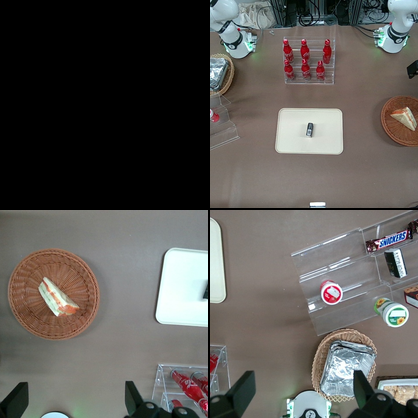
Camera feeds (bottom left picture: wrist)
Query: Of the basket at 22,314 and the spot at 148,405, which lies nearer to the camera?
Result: Checking the basket at 22,314 against the spot at 148,405, the one with less depth is the spot at 148,405.
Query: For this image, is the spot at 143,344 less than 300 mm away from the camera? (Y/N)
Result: N
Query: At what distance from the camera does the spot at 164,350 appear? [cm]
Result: Relative to the camera, the spot at 164,350 sits at a depth of 65 cm.
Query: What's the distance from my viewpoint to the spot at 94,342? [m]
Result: The spot at 94,342 lies at roughly 0.63 m from the camera.
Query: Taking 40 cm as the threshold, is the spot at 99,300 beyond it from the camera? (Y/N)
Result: Y
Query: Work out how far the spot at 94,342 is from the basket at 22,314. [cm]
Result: The actual distance between the spot at 94,342 and the basket at 22,314 is close to 27 cm.
